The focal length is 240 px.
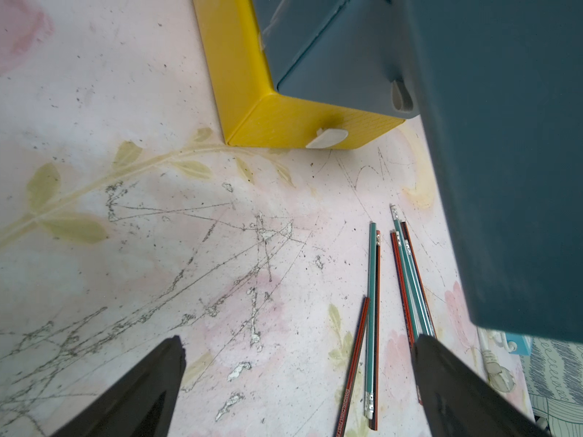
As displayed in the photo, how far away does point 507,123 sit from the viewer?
71 mm

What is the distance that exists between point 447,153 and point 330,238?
18.3 cm

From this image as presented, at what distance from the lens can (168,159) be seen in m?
0.183

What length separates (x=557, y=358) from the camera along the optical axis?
1.709ft

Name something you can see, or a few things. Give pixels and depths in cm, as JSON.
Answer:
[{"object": "lowest drawer", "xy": [257, 113], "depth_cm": 17.1}]

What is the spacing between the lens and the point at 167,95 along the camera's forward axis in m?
0.193

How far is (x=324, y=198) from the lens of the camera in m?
0.272

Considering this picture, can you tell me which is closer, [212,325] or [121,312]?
[121,312]

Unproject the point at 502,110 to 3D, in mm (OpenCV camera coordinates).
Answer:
(64, -31, 72)

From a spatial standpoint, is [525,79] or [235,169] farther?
[235,169]

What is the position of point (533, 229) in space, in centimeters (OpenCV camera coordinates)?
(7.2, 0.3, 7.1)

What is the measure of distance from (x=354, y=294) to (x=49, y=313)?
23.7 cm

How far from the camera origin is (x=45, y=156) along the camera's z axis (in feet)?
0.471

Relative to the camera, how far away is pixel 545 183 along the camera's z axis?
67 mm

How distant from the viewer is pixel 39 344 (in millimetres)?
127

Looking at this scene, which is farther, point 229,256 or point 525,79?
point 229,256

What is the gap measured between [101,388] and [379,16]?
0.225 meters
